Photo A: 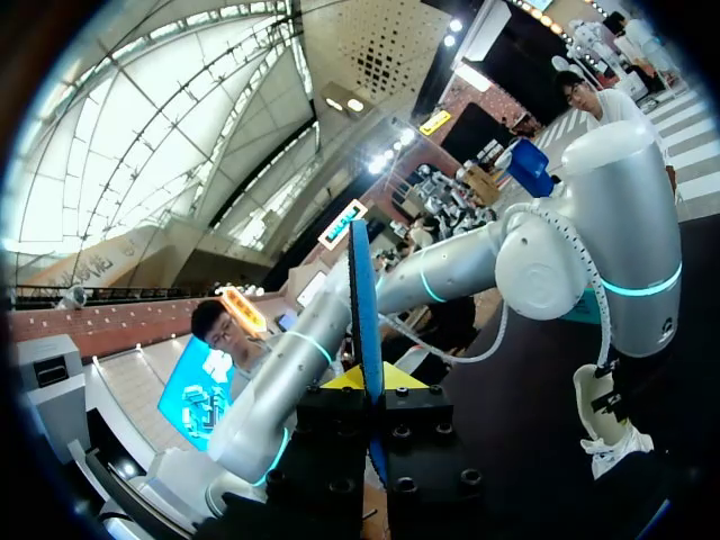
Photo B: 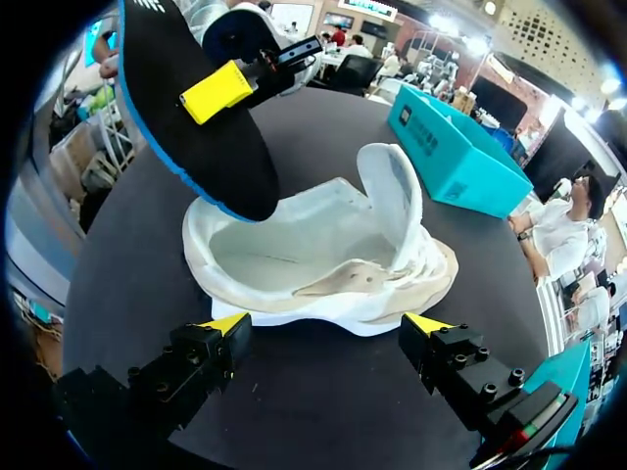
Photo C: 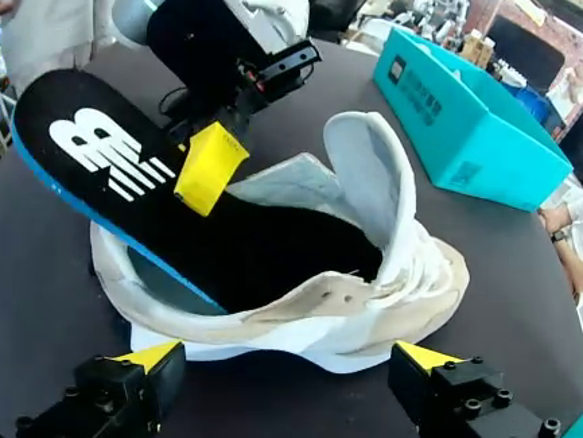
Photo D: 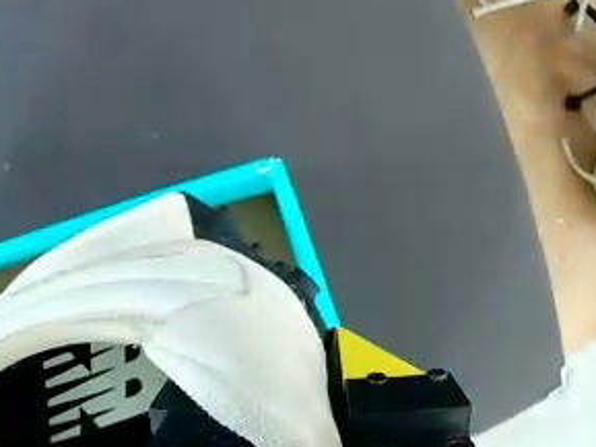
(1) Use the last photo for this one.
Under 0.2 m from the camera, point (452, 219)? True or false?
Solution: false
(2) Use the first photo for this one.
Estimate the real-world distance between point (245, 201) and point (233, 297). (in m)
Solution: 2.62 m
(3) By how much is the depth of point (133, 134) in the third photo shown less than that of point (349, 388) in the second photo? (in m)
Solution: 0.07 m
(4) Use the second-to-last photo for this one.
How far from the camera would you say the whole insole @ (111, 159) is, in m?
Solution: 0.09 m
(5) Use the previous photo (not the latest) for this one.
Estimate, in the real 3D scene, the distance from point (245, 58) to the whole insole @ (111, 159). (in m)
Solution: 0.12 m
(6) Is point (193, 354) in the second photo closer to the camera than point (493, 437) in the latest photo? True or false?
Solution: true
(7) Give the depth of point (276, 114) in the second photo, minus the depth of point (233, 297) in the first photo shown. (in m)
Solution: -4.40 m
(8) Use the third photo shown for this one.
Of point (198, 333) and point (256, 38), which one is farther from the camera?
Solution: point (256, 38)
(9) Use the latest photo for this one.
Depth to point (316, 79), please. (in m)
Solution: 0.39 m
